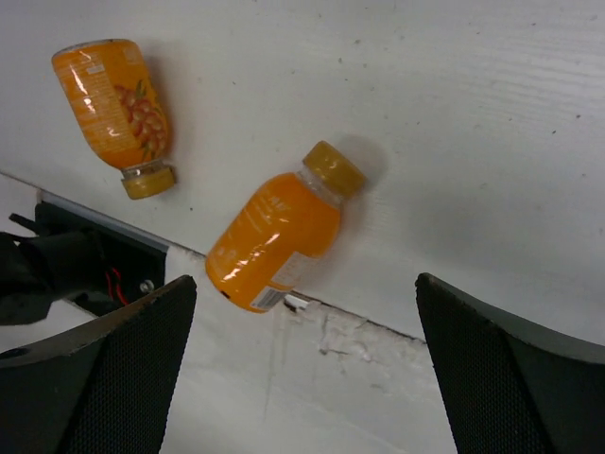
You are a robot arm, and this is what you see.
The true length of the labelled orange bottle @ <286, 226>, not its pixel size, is 11.4 centimeters.
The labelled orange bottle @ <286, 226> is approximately 5.8 centimeters in width.
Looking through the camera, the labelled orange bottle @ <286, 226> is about 22.4 centimeters away.
